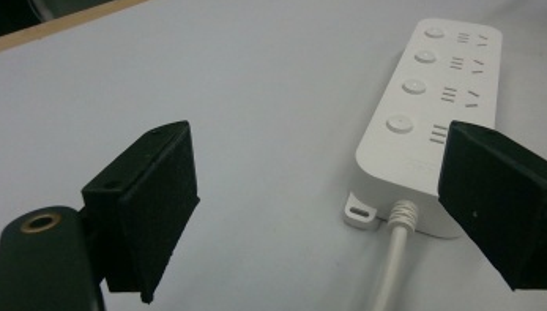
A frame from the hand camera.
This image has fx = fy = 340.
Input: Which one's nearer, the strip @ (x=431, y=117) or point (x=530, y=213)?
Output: In the depth comparison of the strip @ (x=431, y=117) and point (x=530, y=213), the closer one is point (x=530, y=213).
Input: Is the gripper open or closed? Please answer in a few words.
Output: The gripper is open.
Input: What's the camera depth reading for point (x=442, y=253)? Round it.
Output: As far as I can tell, point (x=442, y=253) is 17 cm from the camera.
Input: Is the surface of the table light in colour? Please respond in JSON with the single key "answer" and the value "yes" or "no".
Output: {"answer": "yes"}
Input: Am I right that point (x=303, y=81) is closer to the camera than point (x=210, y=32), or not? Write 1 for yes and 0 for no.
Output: 1
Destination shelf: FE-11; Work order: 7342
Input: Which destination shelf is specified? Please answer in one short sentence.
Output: The specified destination shelf is FE-11.
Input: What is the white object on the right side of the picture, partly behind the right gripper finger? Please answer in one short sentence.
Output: It is a power strip.
